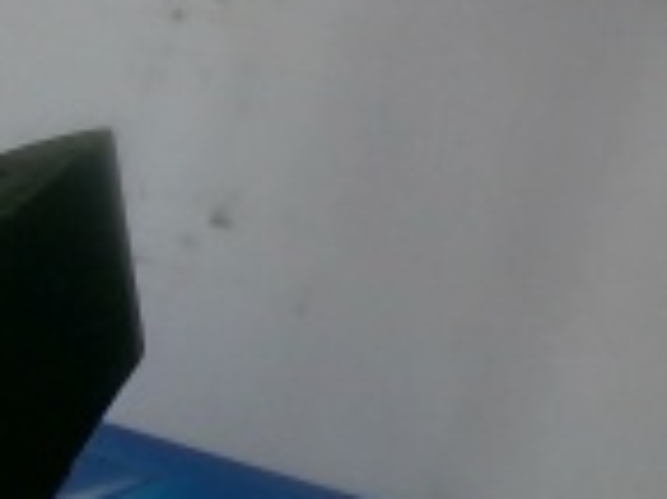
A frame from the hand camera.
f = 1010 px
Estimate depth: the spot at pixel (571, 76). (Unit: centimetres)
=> About 33.9 centimetres from the camera.
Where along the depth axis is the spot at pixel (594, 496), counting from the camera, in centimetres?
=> Close to 33.3 centimetres.
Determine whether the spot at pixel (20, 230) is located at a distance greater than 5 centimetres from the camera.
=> yes
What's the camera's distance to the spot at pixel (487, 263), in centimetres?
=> Its depth is about 34.4 centimetres.
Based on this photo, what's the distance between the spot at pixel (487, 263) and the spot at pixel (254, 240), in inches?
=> Best guess: 3.2 inches.
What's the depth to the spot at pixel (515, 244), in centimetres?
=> Maybe 34.2 centimetres.
